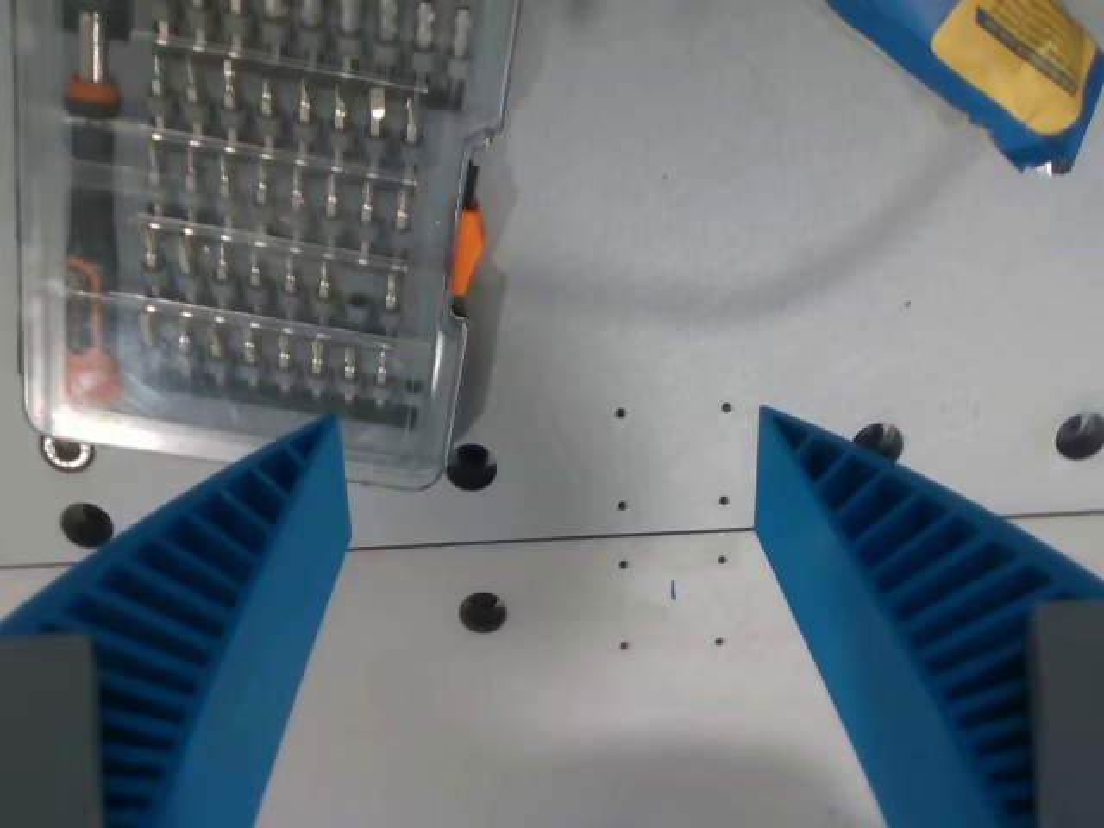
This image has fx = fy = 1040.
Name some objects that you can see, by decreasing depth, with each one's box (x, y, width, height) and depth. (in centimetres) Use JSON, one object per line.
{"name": "clear plastic screwdriver bit set", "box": [14, 0, 504, 488], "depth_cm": 30.6}
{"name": "blue and yellow package", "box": [828, 0, 276, 171], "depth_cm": 28.5}

